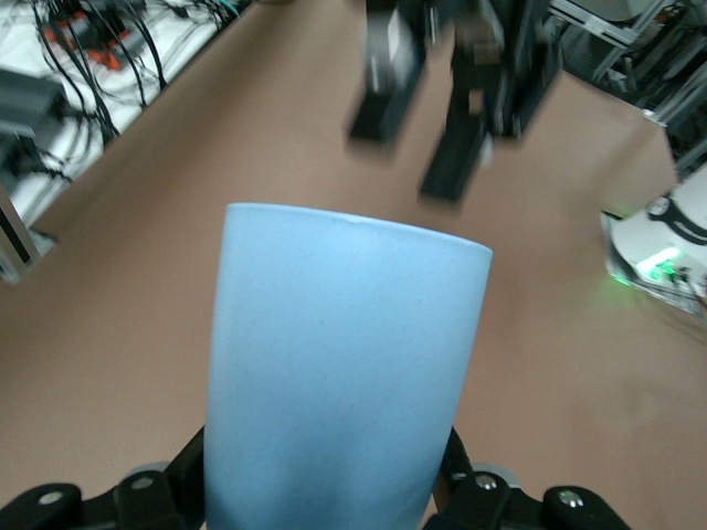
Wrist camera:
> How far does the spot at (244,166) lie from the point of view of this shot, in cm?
About 71.7 cm from the camera.
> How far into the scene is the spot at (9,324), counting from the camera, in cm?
48.7 cm.
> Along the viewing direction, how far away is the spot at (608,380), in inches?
Roughly 28.5 in from the viewpoint.
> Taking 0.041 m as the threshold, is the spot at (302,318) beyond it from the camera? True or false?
true
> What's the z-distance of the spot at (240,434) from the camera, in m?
The spot at (240,434) sits about 0.100 m away.
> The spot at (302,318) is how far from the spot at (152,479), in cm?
My estimate is 6.4 cm.
